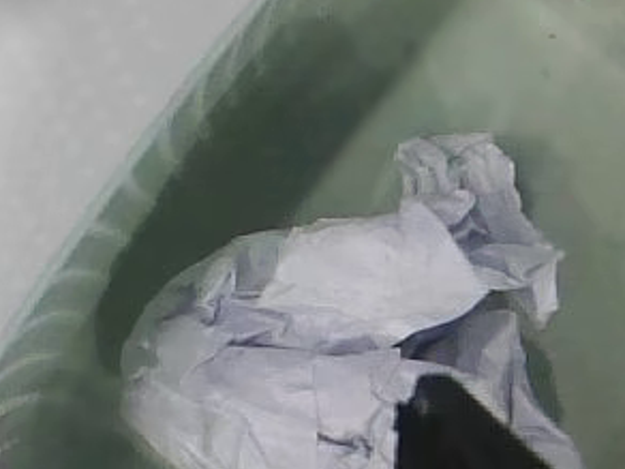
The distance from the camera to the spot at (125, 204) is 211 mm.
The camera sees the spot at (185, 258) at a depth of 256 mm.
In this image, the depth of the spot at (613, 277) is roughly 281 mm.
